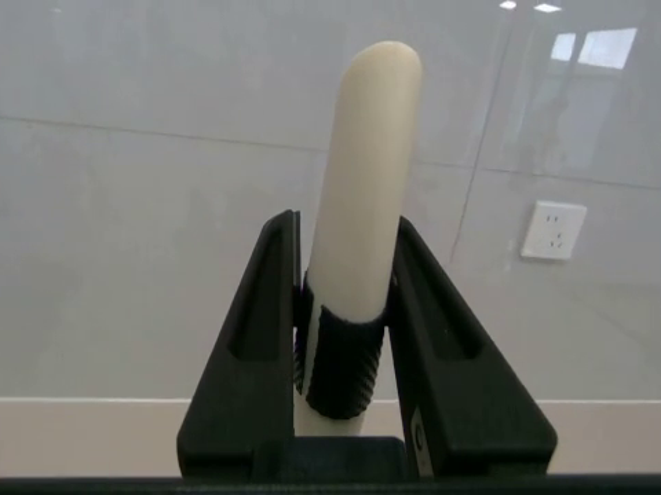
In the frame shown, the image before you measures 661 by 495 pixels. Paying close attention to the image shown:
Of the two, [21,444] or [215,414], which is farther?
[21,444]

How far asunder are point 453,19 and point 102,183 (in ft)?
1.450

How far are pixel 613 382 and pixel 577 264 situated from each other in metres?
0.281

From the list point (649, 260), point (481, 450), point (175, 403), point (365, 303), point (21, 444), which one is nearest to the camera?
point (481, 450)

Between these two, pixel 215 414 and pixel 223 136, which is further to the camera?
pixel 223 136

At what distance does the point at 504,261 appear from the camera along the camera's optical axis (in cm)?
67.1

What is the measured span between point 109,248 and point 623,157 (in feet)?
2.287

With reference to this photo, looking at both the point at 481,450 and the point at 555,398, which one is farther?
the point at 555,398

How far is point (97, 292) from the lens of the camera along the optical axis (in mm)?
545

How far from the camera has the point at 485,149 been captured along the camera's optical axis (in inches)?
23.45

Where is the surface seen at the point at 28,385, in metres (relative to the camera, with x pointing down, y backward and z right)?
(0.183, -0.565, -0.401)

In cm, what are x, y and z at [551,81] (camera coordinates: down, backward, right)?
(-20.6, -57.8, 27.3)

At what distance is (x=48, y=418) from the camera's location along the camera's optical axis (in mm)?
556

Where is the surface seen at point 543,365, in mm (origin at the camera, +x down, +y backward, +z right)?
(198, -768, 353)

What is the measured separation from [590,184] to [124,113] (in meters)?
0.619

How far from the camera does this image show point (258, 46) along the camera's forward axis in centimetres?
48.9

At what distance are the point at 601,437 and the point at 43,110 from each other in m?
0.914

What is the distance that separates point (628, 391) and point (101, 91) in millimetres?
975

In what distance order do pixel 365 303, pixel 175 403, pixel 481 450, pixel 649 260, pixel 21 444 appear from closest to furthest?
pixel 481 450, pixel 365 303, pixel 21 444, pixel 175 403, pixel 649 260

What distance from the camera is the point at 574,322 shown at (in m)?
0.749

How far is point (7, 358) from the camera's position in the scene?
546 millimetres

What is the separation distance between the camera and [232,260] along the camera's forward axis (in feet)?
1.876

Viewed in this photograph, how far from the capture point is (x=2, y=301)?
1.714ft
